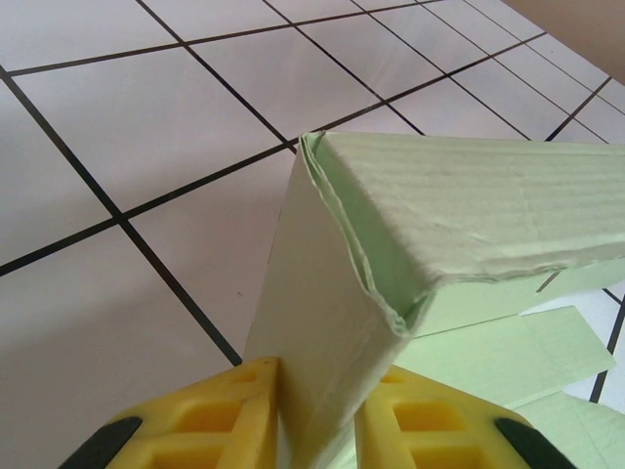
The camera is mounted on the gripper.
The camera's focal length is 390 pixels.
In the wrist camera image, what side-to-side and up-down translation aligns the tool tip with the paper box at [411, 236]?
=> right: 1.3cm / up: 4.8cm
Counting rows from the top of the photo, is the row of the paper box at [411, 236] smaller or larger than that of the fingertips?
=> smaller
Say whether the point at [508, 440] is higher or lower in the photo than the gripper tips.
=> lower
